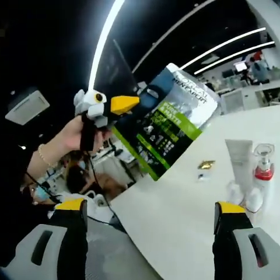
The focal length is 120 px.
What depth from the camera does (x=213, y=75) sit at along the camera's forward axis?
430.2cm

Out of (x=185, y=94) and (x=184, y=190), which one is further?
(x=184, y=190)

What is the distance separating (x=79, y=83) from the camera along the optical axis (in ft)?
9.10

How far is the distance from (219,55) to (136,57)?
386.9 centimetres

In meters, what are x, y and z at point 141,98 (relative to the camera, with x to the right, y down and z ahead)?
(0.002, -0.067, 0.189)

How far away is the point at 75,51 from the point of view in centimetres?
166.7

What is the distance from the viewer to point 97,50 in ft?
5.80

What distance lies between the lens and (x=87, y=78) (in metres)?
2.78

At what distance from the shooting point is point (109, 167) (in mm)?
1767

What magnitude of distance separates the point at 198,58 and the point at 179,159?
5.49 m

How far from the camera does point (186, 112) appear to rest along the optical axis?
15.9cm

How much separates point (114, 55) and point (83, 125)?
1.813 ft

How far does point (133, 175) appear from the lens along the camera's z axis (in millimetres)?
1814

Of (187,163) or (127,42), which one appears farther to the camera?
(127,42)

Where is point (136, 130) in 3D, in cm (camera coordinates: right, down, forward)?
(-0.6, -1.5, 18.6)

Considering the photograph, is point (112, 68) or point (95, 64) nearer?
point (112, 68)

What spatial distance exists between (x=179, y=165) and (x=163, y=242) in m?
0.42
